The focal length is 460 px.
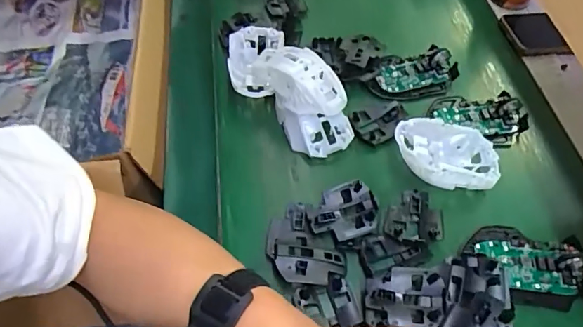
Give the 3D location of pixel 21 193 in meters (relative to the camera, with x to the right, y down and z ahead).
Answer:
(-0.183, 0.020, 0.314)

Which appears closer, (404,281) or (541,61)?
(404,281)

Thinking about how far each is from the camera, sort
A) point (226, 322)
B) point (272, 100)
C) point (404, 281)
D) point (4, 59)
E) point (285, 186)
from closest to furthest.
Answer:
point (226, 322) < point (404, 281) < point (285, 186) < point (272, 100) < point (4, 59)

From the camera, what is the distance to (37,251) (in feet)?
1.043

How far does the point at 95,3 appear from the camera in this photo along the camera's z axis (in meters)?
0.696

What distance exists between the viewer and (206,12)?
24.93 inches

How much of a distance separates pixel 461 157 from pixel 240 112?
0.260 meters

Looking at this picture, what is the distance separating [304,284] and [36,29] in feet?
1.834

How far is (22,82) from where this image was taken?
0.606 m

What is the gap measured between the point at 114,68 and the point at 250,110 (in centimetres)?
19.6

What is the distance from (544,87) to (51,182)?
560 mm

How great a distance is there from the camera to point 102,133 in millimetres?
537

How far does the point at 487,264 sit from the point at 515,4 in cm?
42.3

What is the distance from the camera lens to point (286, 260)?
1.345 ft

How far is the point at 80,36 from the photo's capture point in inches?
26.00

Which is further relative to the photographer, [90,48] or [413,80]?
[90,48]

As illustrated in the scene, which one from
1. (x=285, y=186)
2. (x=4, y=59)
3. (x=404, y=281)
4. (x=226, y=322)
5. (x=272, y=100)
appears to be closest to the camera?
(x=226, y=322)

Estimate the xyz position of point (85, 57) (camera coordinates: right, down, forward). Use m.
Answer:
(-0.288, -0.148, 0.646)

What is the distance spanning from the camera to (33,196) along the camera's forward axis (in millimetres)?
320

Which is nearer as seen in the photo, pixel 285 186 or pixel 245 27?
pixel 285 186

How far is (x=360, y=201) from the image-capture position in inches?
17.78

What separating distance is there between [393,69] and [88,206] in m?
0.385

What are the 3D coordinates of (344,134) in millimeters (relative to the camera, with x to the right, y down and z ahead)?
(57, -32, 501)
